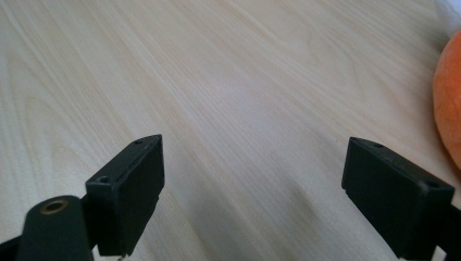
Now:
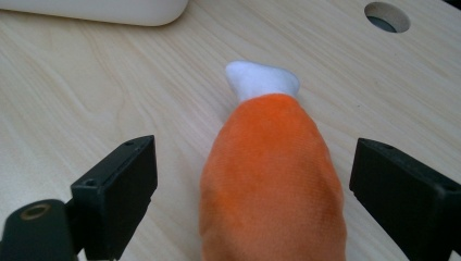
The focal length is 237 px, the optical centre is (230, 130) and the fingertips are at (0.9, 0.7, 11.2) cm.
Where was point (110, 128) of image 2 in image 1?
[305, 54]
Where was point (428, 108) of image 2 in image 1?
out of view
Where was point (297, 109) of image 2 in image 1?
out of view
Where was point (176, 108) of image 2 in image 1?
[362, 41]
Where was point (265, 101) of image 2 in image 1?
out of view
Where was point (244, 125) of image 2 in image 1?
out of view
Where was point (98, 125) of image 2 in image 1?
[293, 51]
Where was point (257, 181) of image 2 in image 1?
out of view
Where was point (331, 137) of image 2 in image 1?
out of view
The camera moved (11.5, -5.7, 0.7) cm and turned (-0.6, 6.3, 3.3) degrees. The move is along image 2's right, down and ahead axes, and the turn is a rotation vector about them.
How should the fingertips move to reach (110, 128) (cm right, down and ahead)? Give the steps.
Match in image 1: (305, 54)
Lens distortion: small
Corrected for the turn = (305, 54) rotated by (0.6, -6.3, -3.3) degrees = (273, 50)
Shift in x = 273 − 110 = 163 px
Pixels from centre = 273 − 230 = 43 px
Depth = (focal length × move right − pixels from centre × move ahead) ÷ shift = (237 × 11.5 − 43 × 0.7) ÷ 163 = (2725.5 − 30.1) ÷ 163 = 2695.4 ÷ 163 = 16.5 cm
Right of the camera = (x − centre x) × depth ÷ focal length = (110 − 230) × 16.5 ÷ 237 = -8.4 cm
Down from the camera = (y − centre y) × depth ÷ focal length = (128 − 130) × 16.5 ÷ 237 = -0.1 cm
Offset = (right, down, depth) − fingertips = (-8.4, -0.1, 16.5) − (0.9, 0.7, 11.2) = (-9.3, -0.8, 5.3) cm
If I closed now, would that point be between the fingertips? no
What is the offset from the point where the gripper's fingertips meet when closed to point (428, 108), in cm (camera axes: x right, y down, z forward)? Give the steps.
Match in image 1: out of view, so can't triangulate
Depth by eye ≈ 20.3 cm
Right of the camera ≈ 17.2 cm
Down from the camera ≈ -1.9 cm
Offset = (right, down, depth) − fingertips = (17.2, -1.9, 20.3) − (0.9, 0.7, 11.2) = (16.3, -2.6, 9.1) cm
If I closed now, would that point be between the fingertips? no
